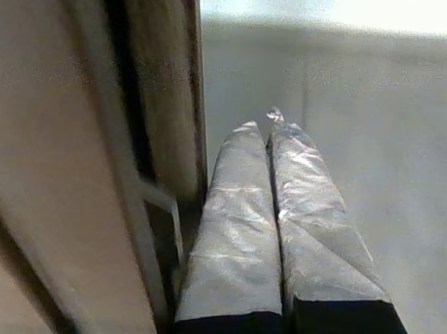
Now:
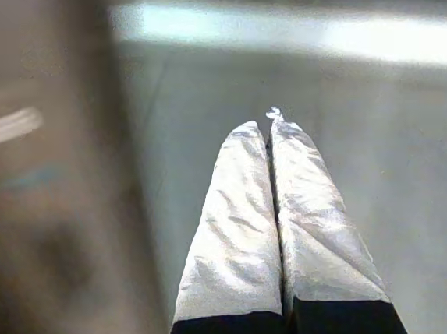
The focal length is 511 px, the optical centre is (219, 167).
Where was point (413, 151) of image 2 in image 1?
[406, 128]
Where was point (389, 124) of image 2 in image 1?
[382, 100]
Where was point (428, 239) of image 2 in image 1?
[422, 221]
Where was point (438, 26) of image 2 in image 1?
out of view
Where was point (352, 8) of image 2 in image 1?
out of view
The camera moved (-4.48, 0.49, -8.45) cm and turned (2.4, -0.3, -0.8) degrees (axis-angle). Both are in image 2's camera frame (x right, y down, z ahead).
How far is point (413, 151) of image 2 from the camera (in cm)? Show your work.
In image 1: (406, 128)
Lens distortion: small
With the camera's turn undone = (406, 128) rotated by (-2.4, 0.3, 0.8) degrees = (409, 152)
Disparity in x = 409 - 413 = -4 px, too small to triangulate
Depth by eye: about 174.9 cm
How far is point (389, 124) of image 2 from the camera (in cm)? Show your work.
In image 1: (382, 100)
Lens distortion: small
With the camera's turn undone = (382, 100) rotated by (-2.4, 0.3, 0.8) degrees = (385, 124)
Disparity in x = 385 - 389 = -4 px, too small to triangulate
Depth by eye: about 182.8 cm
